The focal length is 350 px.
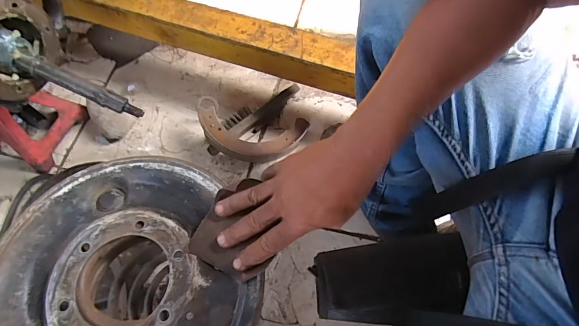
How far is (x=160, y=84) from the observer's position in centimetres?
81.7

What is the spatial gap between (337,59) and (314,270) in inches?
14.18

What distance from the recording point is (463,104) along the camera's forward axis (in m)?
0.348

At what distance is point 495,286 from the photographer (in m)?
0.330

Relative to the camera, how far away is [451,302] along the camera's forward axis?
43.9 cm

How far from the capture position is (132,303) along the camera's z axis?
49.4 cm

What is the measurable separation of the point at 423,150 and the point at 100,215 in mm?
373

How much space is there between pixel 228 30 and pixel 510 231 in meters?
0.561

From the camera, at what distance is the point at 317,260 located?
47.4 centimetres

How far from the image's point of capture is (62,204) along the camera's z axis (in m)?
0.381

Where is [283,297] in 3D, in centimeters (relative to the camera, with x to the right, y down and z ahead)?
(-1.1, 23.8, 62.1)

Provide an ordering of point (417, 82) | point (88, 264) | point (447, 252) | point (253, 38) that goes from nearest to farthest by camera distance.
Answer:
point (417, 82), point (88, 264), point (447, 252), point (253, 38)

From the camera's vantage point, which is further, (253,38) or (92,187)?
(253,38)

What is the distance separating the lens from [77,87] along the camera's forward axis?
0.521 metres

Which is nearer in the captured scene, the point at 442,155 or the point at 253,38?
the point at 442,155

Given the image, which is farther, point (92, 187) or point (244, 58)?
point (244, 58)

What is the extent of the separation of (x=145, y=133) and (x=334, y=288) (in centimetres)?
54.4

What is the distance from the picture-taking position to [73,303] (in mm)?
335

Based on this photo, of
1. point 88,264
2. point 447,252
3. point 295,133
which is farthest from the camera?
point 295,133

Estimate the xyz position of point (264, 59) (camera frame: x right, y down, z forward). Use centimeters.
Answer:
(-4.7, -19.3, 65.1)

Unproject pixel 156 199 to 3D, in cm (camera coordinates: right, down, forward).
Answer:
(-15.1, 4.1, 39.8)

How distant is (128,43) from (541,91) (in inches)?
33.77

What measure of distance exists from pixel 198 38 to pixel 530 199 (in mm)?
600
